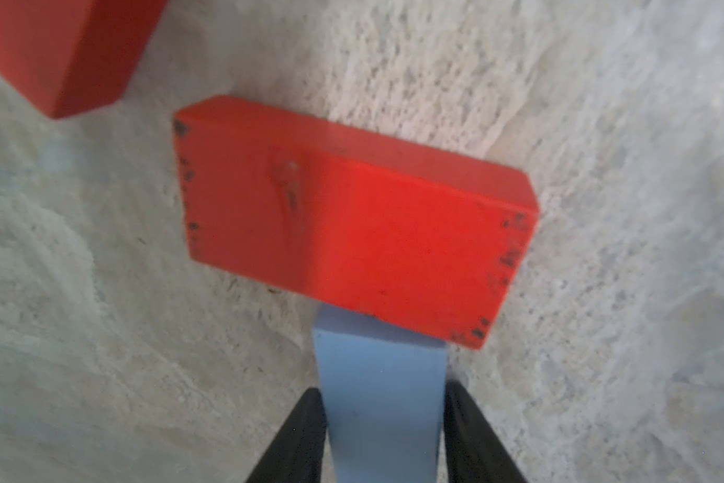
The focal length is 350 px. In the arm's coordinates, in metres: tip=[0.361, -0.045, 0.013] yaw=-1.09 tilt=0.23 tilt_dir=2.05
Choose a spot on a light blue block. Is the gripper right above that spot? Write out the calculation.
Light blue block: at (381, 413)
Where the gripper would land: (387, 397)
Offset right in the picture ≈ 0.002 m
Offset up in the picture ≈ 0.009 m, ignoring height (the point only appears below the landing spot because of the viewpoint)
Picture right, in the arm's axes = (cos(yaw), sin(yaw)) = (cos(-1.09), sin(-1.09)) = (0.462, -0.887)
Picture up, in the arm's axes = (-sin(yaw), cos(yaw)) = (0.887, 0.462)
Move = offset right × picture right + offset up × picture up = 0.002 × (0.462, -0.887) + 0.009 × (0.887, 0.462) = (0.009, 0.002) m
Goal = tip + move = (0.361, -0.045) + (0.009, 0.002) = (0.370, -0.043) m
Distance to move = √(0.009² + 0.002²) = 0.009 m
Lined up (within 0.02 m)? 0.009 < 0.02, so yes
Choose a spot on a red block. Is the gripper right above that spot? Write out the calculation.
Red block: at (351, 223)
Where the gripper would land: (387, 397)
Offset right in the picture ≈ -0.003 m
Offset up in the picture ≈ 0.058 m
Picture right, in the arm's axes = (cos(yaw), sin(yaw)) = (cos(-1.09), sin(-1.09)) = (0.462, -0.887)
Picture up, in the arm's axes = (-sin(yaw), cos(yaw)) = (0.887, 0.462)
Move = offset right × picture right + offset up × picture up = -0.003 × (0.462, -0.887) + 0.058 × (0.887, 0.462) = (0.050, 0.029) m
Goal = tip + move = (0.361, -0.045) + (0.050, 0.029) = (0.411, -0.016) m
Distance to move = √(0.050² + 0.029²) = 0.058 m
Lined up (within 0.02 m)? 0.058 ≥ 0.02, so no
